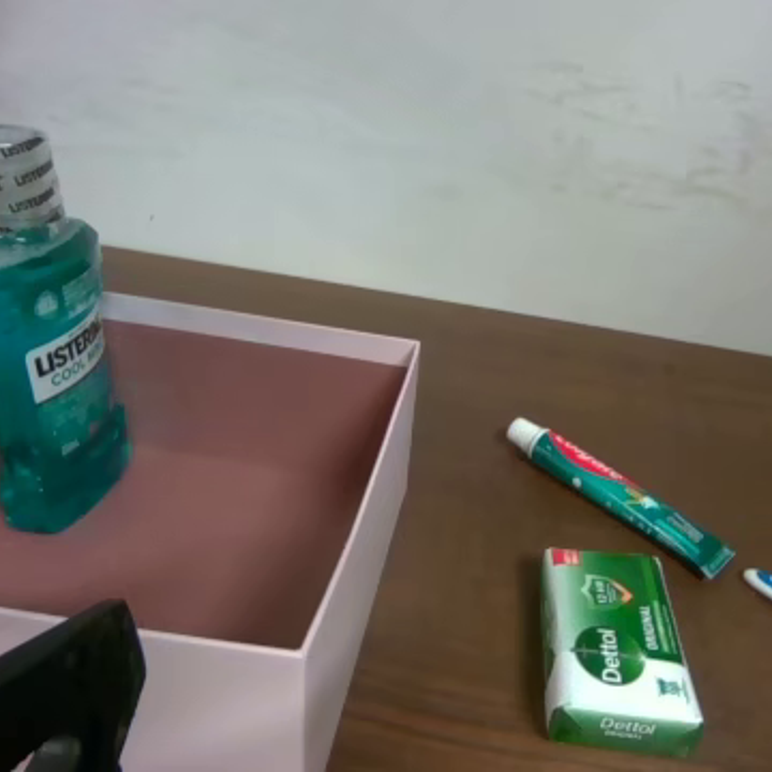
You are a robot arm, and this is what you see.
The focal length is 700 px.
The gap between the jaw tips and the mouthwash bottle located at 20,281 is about 255 mm.
